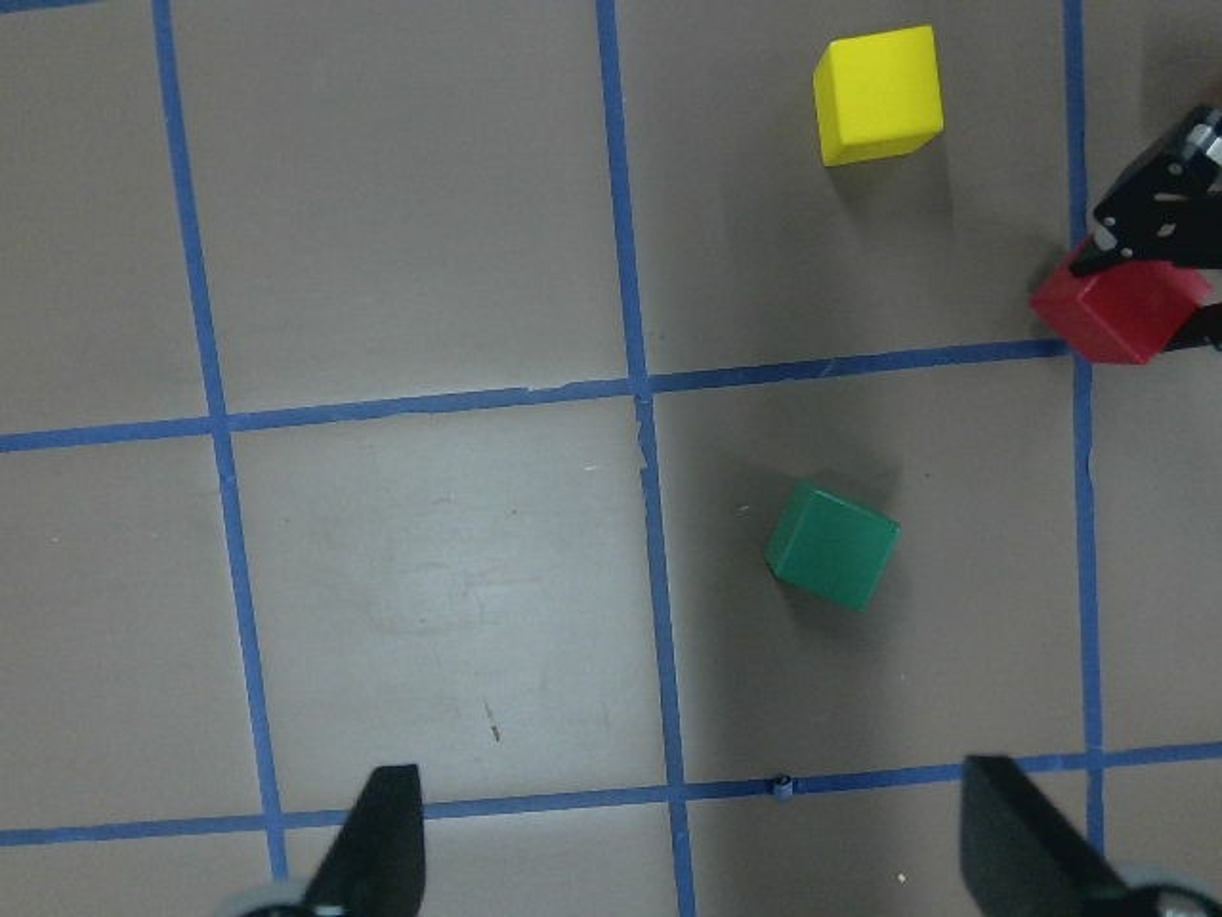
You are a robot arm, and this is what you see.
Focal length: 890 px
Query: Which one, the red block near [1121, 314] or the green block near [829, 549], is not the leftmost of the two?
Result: The red block.
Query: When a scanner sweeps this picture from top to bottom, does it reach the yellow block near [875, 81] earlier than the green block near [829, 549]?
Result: Yes.
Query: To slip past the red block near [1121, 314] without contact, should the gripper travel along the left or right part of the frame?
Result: Left.
